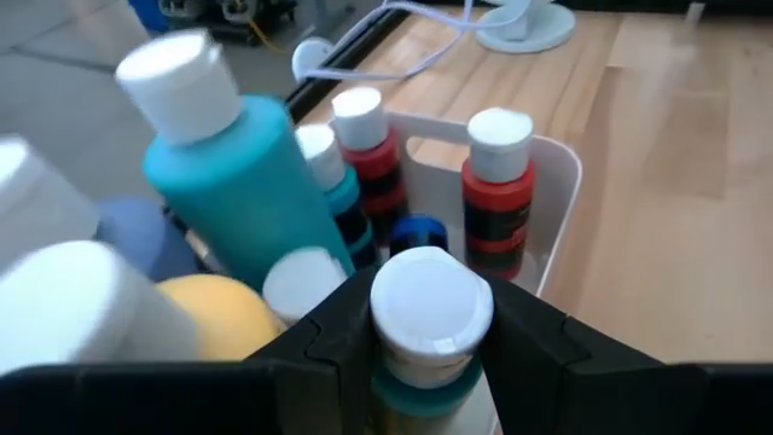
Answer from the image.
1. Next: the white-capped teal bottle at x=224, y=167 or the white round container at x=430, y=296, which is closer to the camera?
white round container
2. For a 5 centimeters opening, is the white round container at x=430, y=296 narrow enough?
yep
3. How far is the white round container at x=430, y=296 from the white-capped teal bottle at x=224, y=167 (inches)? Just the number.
2.8
